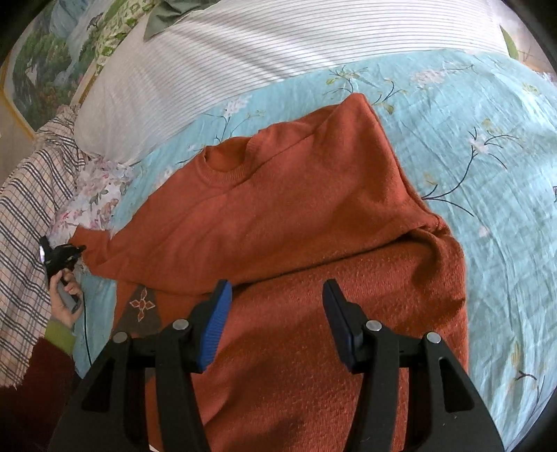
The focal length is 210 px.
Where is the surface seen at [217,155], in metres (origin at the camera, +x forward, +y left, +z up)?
(0.342, 0.100, 0.127)

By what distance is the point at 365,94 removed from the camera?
254 millimetres

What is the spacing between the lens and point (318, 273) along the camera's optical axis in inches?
6.29

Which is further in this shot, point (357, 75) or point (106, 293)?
point (106, 293)

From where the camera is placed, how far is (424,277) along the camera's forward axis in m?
0.113

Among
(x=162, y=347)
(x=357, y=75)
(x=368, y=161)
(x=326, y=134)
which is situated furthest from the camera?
(x=357, y=75)

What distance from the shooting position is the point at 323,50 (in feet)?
1.075

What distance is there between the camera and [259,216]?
0.836 feet

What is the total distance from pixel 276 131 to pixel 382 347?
29.3 cm

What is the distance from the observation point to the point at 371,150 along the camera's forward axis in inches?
7.85

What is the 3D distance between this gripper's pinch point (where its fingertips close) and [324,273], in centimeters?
4.5

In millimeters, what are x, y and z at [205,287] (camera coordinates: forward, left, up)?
(238, 84, -68)

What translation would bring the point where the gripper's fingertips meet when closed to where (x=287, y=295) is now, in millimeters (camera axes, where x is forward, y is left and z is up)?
(38, -8, -16)

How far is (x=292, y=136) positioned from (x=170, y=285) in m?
0.265

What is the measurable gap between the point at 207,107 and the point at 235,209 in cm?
36.1

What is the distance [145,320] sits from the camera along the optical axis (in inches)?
9.91

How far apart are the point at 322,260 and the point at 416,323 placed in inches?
3.35

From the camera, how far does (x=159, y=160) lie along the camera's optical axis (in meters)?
0.514

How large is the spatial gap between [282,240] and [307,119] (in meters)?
0.181

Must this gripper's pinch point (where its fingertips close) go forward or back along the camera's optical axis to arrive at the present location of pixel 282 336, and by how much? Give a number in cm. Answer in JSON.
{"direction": "forward", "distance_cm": 2.1}

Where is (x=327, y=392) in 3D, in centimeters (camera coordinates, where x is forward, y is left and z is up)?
(10.4, -3.2, -10.3)

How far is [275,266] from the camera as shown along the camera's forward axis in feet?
0.600

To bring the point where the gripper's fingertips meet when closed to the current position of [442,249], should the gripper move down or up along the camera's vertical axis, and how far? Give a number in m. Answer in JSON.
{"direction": "up", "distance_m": 0.024}

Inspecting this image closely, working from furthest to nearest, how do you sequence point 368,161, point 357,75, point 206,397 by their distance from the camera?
point 357,75
point 368,161
point 206,397

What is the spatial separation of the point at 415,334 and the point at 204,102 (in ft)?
1.907

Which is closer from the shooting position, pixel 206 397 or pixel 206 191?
pixel 206 397

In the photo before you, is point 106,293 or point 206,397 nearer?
point 206,397
